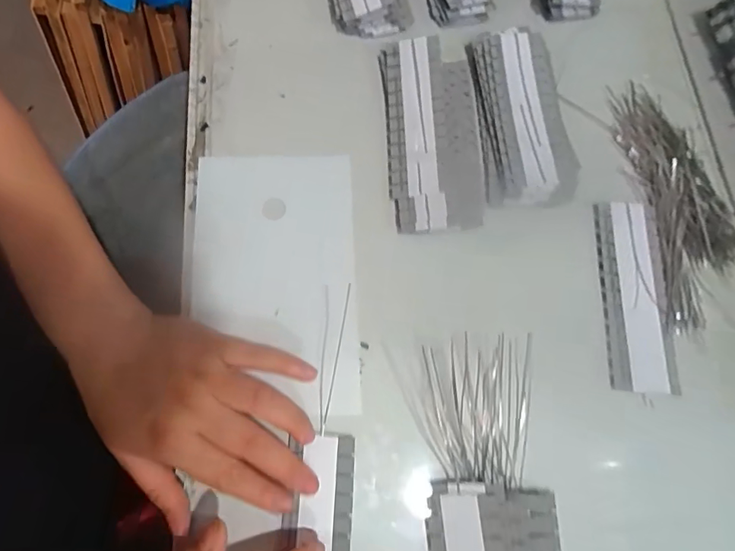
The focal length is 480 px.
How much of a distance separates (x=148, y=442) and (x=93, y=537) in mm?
141

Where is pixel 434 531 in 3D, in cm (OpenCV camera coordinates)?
(3.6, 14.6, 28.8)

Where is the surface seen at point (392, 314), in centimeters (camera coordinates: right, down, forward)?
(1.4, 2.6, 32.4)

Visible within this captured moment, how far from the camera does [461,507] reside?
28.7 centimetres

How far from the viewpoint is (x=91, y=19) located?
28.03 inches

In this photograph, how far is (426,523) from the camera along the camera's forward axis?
290 millimetres

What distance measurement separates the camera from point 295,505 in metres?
0.28

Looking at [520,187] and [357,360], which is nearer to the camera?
[357,360]

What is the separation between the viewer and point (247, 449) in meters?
0.26

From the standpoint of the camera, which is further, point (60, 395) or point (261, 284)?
point (60, 395)

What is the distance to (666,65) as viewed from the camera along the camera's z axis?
0.39 m

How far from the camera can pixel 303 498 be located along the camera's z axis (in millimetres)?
278

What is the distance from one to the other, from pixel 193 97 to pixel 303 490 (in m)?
0.29

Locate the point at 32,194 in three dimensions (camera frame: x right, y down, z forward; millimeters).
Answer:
(-213, -51, 273)

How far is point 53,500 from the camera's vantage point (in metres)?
0.32

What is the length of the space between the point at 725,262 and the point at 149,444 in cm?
38.1

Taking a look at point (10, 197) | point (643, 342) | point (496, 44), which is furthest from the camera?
point (496, 44)

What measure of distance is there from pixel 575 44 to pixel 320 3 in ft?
0.71

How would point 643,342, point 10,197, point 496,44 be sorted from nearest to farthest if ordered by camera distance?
point 10,197 < point 643,342 < point 496,44

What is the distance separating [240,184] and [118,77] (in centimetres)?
70.9

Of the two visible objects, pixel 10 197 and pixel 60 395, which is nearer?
pixel 10 197

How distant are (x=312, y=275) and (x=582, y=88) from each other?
0.820 ft

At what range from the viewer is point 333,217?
0.33 m
